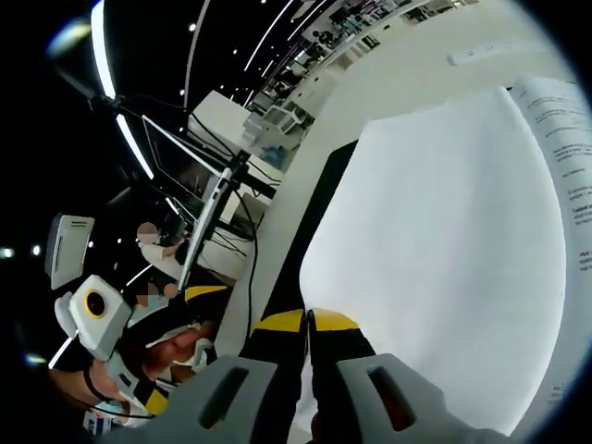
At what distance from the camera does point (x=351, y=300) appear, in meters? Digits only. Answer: 0.15
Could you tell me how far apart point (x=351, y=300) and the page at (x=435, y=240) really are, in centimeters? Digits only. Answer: 8
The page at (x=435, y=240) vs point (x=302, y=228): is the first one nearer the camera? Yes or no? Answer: Yes.
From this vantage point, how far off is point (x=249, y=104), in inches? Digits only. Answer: 167
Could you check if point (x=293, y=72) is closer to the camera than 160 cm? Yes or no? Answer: No.
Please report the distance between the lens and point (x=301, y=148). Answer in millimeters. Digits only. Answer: 505
